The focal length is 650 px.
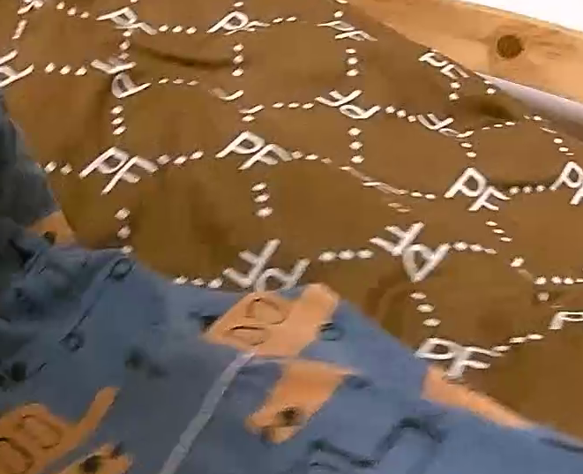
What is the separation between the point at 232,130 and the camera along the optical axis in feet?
1.186

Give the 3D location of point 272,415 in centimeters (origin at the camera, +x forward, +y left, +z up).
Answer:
(19.7, 0.6, -5.4)

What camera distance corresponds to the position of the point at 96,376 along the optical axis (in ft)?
0.774

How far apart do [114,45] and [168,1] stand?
7.3 cm

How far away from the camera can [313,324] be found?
26.6 centimetres

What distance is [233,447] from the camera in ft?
0.633

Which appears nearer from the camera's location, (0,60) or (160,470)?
(160,470)

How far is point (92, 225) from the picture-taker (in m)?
0.314

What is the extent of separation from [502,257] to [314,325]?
0.402 ft

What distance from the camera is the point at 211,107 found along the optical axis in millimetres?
374

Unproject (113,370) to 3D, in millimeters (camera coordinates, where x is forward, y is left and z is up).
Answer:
(238, 67, -48)

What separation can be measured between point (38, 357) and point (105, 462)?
66mm

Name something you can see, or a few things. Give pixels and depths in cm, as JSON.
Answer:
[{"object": "bed", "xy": [511, 196], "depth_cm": 39.8}]

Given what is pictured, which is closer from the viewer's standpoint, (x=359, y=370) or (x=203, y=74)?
(x=359, y=370)

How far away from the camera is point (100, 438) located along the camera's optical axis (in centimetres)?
20.7

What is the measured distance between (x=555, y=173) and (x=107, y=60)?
0.287m

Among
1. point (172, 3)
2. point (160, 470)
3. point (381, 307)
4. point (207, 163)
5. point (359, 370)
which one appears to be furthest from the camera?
point (172, 3)

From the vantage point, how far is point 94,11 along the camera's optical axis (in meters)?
0.415
